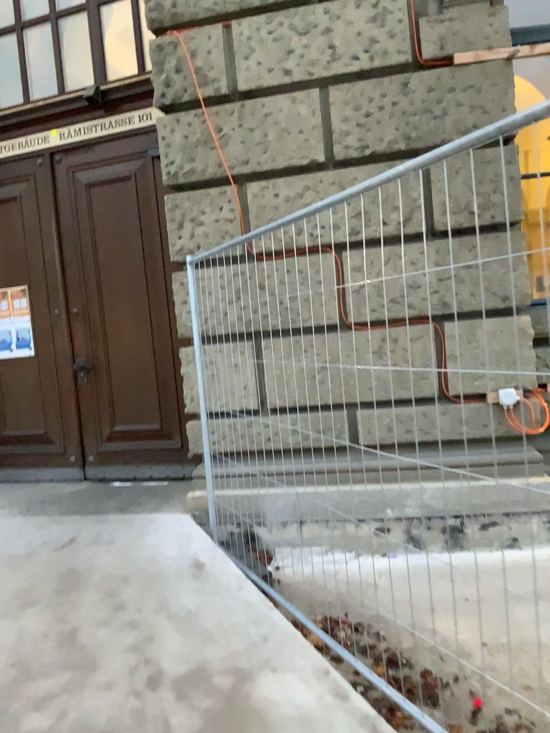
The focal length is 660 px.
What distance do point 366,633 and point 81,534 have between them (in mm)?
2056

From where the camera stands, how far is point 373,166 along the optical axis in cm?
403

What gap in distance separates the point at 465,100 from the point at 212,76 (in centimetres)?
160

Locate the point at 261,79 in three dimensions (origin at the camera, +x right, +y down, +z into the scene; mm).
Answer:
(-85, -1822, 4133)

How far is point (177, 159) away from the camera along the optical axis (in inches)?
168

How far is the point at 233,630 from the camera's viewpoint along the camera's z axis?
2839 millimetres

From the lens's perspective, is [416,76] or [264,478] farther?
[416,76]

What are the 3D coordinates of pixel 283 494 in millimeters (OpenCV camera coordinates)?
(41, 641, 3316)

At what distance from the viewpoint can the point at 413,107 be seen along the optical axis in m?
3.97

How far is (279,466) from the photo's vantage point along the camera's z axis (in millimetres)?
3241

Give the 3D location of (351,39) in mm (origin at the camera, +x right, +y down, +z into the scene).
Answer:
(470, -2013, 4005)

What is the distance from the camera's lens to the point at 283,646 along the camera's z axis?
269cm

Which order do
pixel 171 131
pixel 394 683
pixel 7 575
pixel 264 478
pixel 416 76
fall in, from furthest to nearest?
pixel 171 131 > pixel 416 76 > pixel 7 575 > pixel 264 478 > pixel 394 683

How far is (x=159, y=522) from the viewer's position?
14.1 ft

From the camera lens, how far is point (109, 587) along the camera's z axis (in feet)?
11.1

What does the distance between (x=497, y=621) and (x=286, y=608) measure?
955mm

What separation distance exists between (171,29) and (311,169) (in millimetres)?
1296

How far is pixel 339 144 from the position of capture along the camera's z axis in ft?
13.3

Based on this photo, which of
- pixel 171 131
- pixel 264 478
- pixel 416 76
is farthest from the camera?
pixel 171 131

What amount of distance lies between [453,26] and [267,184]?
1.45 m

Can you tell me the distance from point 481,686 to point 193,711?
98cm

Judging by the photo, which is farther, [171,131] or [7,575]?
[171,131]

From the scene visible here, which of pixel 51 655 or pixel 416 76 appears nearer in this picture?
pixel 51 655
